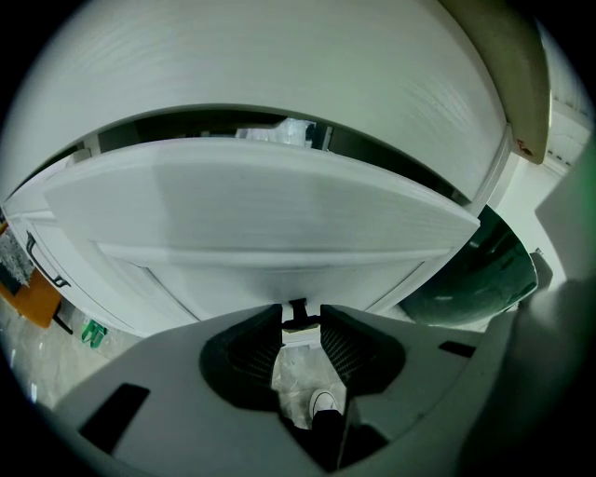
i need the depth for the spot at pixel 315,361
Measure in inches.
17.5

